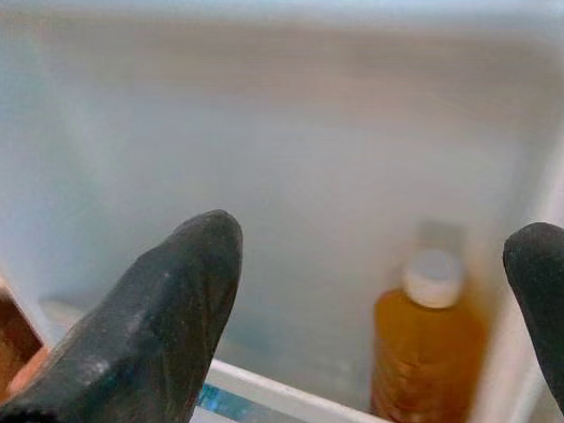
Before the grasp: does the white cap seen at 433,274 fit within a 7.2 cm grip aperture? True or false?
True

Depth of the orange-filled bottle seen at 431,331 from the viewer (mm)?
227

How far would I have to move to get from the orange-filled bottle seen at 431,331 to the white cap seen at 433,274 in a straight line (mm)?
30

